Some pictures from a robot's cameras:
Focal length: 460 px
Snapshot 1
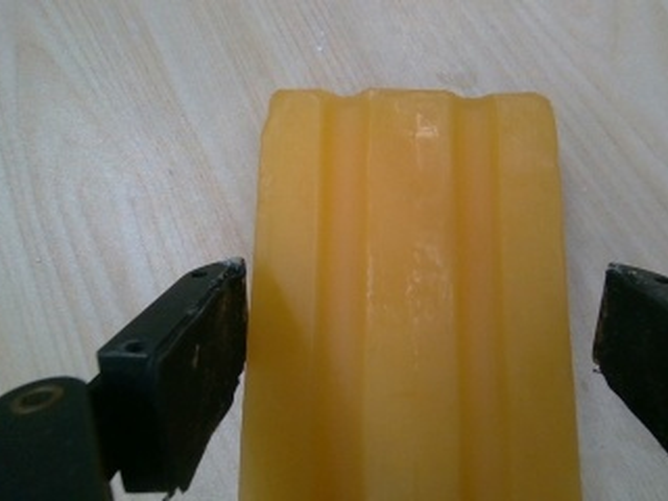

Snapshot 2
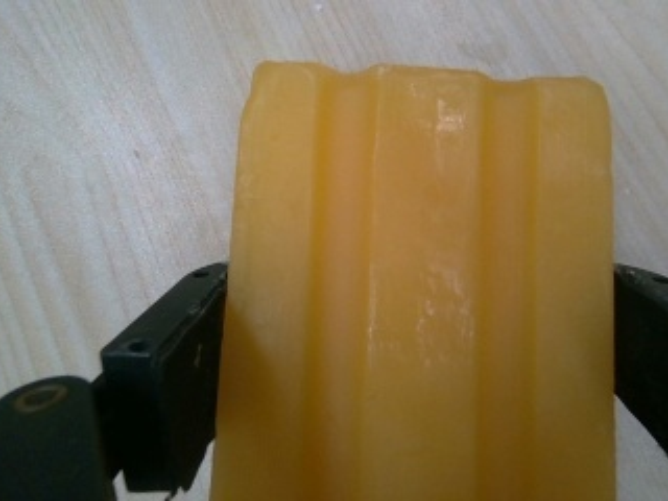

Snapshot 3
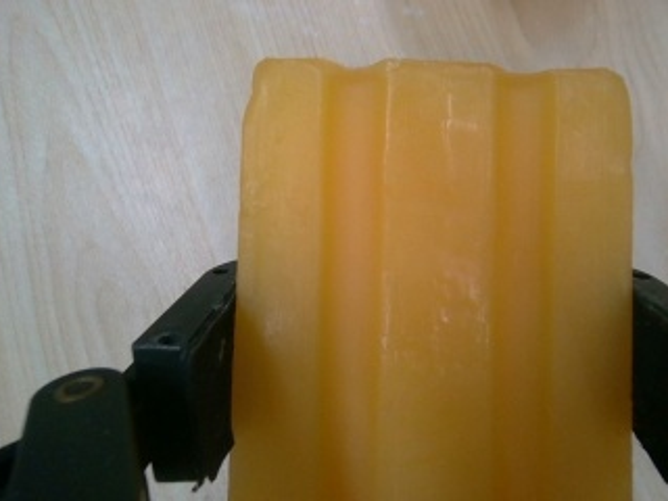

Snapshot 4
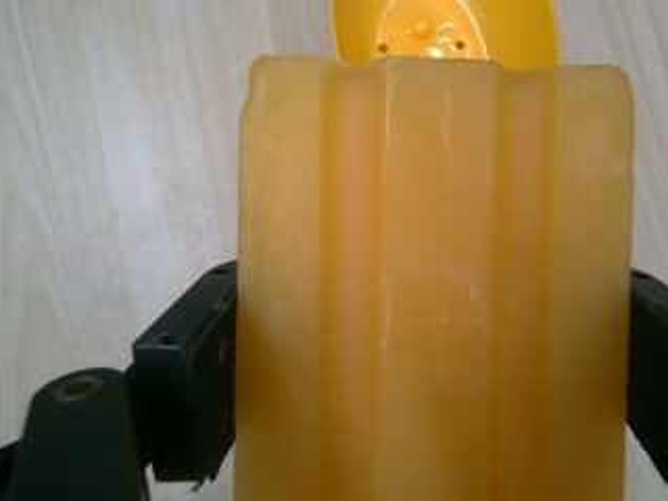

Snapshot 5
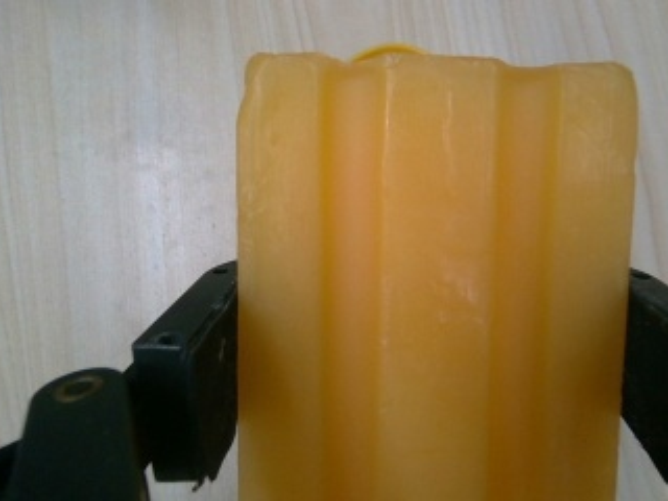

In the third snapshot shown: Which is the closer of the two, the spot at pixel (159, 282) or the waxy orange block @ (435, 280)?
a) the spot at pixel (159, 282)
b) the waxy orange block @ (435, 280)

b

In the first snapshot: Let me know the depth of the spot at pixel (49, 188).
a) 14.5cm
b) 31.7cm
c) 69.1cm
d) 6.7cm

a

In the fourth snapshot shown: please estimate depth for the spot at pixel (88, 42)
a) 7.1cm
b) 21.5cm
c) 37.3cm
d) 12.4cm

b

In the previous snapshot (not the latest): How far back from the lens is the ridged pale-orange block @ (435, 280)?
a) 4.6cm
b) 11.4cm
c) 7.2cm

c

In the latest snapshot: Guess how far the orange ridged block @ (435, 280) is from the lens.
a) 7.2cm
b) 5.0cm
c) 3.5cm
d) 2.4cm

a

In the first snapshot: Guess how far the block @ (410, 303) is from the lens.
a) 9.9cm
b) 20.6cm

a

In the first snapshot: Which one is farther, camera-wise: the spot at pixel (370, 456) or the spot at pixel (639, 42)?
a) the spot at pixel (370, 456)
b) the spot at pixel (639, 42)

b

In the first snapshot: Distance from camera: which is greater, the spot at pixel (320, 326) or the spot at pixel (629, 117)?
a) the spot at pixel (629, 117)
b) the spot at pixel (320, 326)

a

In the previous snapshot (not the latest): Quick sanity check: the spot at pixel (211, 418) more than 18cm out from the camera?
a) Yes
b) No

b

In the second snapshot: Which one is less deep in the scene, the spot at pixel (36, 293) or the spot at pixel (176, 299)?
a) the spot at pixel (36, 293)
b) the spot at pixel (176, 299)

b

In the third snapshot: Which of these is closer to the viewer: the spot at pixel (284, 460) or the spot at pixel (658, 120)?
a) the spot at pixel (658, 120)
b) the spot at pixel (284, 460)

b

